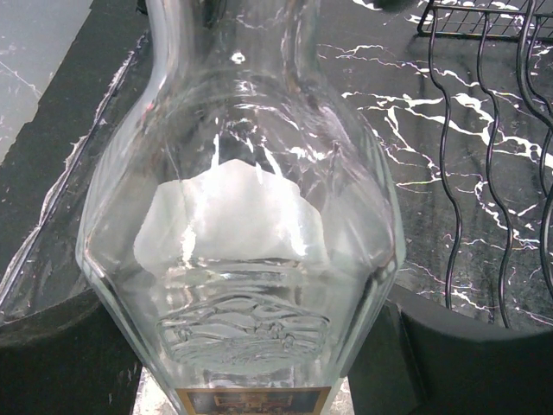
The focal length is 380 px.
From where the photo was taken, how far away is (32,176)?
278 millimetres

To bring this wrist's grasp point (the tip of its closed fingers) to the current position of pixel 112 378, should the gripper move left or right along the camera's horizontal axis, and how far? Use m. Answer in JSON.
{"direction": "left", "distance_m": 0.028}

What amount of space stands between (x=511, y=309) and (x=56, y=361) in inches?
11.14

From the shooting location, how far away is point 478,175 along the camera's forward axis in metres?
0.292

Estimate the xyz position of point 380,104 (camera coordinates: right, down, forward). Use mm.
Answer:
(84, -84, 311)

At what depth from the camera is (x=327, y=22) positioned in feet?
1.106

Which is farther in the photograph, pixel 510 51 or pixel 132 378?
pixel 510 51

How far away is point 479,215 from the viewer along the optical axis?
0.282 metres

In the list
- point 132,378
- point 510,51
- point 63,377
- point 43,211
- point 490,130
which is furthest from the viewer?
point 510,51

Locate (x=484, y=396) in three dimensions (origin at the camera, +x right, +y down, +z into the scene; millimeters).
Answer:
(31, 28, 57)

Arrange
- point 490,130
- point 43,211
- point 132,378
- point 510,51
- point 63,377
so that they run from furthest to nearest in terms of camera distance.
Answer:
point 510,51, point 490,130, point 43,211, point 132,378, point 63,377

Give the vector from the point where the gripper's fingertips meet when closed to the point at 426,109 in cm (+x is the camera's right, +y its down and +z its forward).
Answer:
(13.2, -10.0, 16.2)

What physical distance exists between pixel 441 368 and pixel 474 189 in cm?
25.9

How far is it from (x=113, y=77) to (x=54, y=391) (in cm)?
30.4

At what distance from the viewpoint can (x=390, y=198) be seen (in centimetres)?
27.9

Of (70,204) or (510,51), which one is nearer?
(70,204)

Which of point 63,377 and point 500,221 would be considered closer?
point 63,377

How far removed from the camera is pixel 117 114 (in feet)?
0.987

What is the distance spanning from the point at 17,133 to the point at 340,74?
27.0 cm

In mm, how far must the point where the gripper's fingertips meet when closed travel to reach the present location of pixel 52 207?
202

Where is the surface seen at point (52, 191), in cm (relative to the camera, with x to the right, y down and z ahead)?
(-17.2, -1.2, 27.6)

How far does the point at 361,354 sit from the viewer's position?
0.107 metres

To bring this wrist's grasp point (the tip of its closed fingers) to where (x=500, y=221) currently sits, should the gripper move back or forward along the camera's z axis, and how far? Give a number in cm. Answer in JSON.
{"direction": "forward", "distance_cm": 13.2}

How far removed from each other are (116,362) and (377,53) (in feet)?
1.045

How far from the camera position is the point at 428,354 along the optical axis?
0.068 metres

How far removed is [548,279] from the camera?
0.878 feet

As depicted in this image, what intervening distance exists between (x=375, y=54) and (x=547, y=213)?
18.2cm
